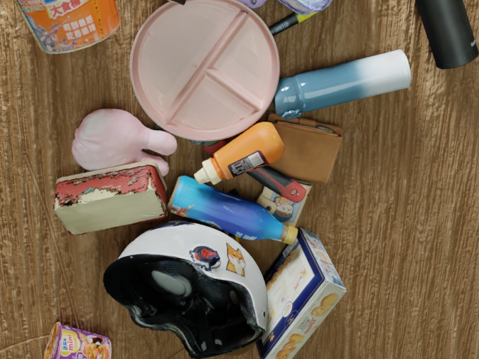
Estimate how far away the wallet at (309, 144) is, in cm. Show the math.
Edges: (277, 131), (343, 131)
Physical size ~ 10.9 cm
Apparent size = 343 - 277 = 66 px
Focal length ~ 650 px
Depth = focal length * physical size / apparent size = 650 * 10.9 / 66 = 107.3 cm
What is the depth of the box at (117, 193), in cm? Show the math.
Edges: (53, 209), (165, 187)
Physical size ~ 18.0 cm
Apparent size = sqrt((165 - 53)**2 + (209 - 187)**2) = 114 px
Depth = focal length * physical size / apparent size = 650 * 18.0 / 114 = 102.6 cm
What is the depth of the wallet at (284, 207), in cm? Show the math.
Edges: (305, 182), (283, 223)
Physical size ~ 8.0 cm
Apparent size = sqrt((305 - 283)**2 + (223 - 182)**2) = 47 px
Depth = focal length * physical size / apparent size = 650 * 8.0 / 47 = 110.6 cm
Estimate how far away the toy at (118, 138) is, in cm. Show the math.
Edges: (74, 137), (177, 146)
Physical size ~ 16.5 cm
Apparent size = sqrt((177 - 74)**2 + (146 - 137)**2) = 103 px
Depth = focal length * physical size / apparent size = 650 * 16.5 / 103 = 104.1 cm
